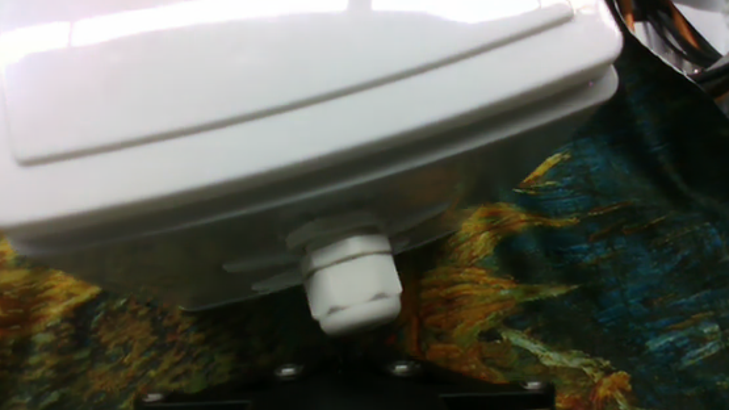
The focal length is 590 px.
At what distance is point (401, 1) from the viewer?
157 millimetres

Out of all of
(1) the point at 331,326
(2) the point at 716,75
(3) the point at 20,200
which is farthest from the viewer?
(2) the point at 716,75

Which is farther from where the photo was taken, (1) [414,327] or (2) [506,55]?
(1) [414,327]

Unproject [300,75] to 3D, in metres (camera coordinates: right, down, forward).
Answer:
(-0.016, -0.033, 0.150)

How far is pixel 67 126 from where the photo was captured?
0.141 meters

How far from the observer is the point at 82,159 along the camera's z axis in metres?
0.141

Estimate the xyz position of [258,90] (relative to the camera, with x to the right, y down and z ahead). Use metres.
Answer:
(-0.027, -0.029, 0.148)

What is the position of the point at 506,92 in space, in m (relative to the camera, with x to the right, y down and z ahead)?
(0.037, -0.029, 0.155)

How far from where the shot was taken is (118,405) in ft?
1.018

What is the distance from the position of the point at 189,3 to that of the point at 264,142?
4.3 centimetres

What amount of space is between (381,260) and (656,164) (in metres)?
0.262

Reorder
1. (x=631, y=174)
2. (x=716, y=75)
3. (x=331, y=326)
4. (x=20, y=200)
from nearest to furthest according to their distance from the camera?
(x=20, y=200) → (x=331, y=326) → (x=716, y=75) → (x=631, y=174)

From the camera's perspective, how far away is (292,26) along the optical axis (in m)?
0.153

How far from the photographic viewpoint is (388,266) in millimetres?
173

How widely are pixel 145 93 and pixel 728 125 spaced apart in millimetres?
310

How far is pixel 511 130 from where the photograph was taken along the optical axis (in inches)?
6.41

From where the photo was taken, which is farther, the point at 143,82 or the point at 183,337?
the point at 183,337

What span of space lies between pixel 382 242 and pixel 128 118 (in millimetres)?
78

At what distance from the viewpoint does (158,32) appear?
149mm

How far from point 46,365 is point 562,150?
0.315 meters

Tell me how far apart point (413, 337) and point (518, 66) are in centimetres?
20.6

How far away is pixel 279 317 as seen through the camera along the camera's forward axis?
1.075 ft

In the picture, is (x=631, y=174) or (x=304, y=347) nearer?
(x=304, y=347)
